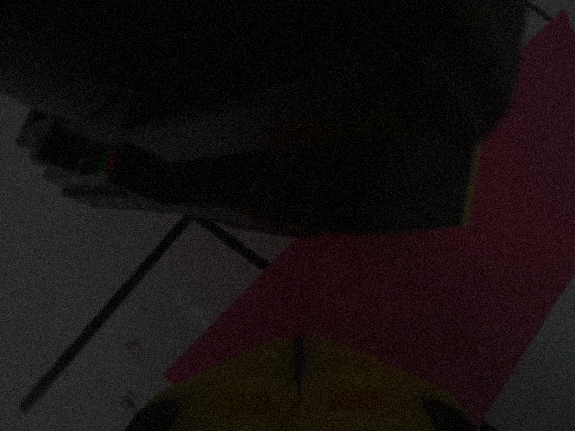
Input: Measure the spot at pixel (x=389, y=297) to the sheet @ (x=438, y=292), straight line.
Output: approx. 2.1cm
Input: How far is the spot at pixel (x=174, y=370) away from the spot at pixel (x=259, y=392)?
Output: approx. 7.4cm
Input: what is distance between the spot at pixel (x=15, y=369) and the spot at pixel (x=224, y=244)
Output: approx. 7.9cm
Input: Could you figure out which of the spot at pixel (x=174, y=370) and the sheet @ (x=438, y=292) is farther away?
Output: the sheet @ (x=438, y=292)
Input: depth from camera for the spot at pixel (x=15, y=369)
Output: approx. 12.7cm
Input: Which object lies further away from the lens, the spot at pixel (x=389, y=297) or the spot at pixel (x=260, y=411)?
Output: the spot at pixel (x=389, y=297)
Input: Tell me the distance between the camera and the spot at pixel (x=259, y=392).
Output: approx. 7.0cm
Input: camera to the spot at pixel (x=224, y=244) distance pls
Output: approx. 14.8cm
